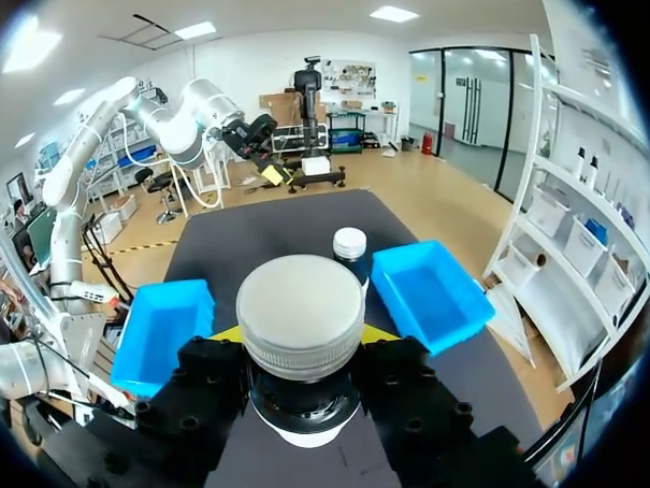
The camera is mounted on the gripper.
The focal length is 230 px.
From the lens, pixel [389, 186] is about 2.69 m away.
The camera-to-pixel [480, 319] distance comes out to 0.31 m.
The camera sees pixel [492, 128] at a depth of 2.43 m.
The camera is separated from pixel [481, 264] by 1.57 m.
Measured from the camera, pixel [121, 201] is 2.19 m away.
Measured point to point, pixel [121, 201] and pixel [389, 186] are 3.68 m apart.
